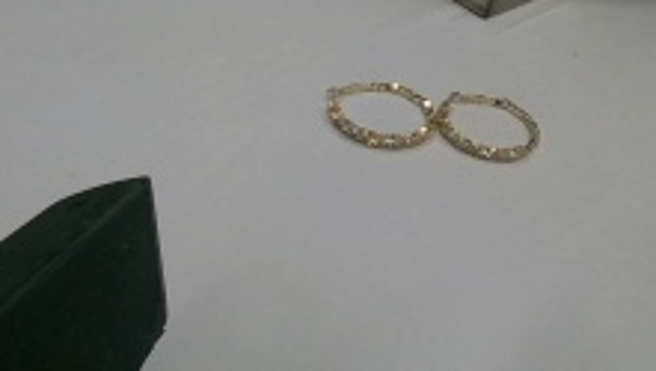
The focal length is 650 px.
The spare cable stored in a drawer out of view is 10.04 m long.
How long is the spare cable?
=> The spare cable is 10.04 m long.
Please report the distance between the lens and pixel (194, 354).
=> 0.176 meters
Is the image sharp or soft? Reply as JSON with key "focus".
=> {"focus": "soft"}
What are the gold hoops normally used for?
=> Worn as jewelry
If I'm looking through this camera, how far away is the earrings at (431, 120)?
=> 0.263 meters
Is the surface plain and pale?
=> Yes, it is
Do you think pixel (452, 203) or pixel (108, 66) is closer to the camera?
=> pixel (452, 203)
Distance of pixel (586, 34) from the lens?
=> 0.340 meters
